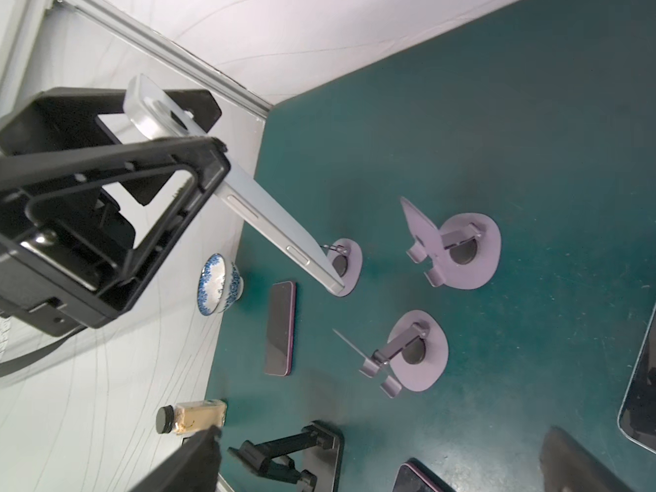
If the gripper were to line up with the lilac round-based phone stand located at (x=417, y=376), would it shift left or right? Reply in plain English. Measured against the claw, the lilac round-based phone stand located at (x=417, y=376) lies right.
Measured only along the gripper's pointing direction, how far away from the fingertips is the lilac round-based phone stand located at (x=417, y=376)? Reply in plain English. The along-axis distance from the fingertips to the lilac round-based phone stand located at (x=417, y=376) works out to 231 millimeters.
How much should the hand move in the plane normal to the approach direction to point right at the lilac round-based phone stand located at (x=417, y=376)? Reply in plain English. The alignment correction needed for the lilac round-based phone stand located at (x=417, y=376) in the tool frame is 48 millimeters to the right and 201 millimeters down.
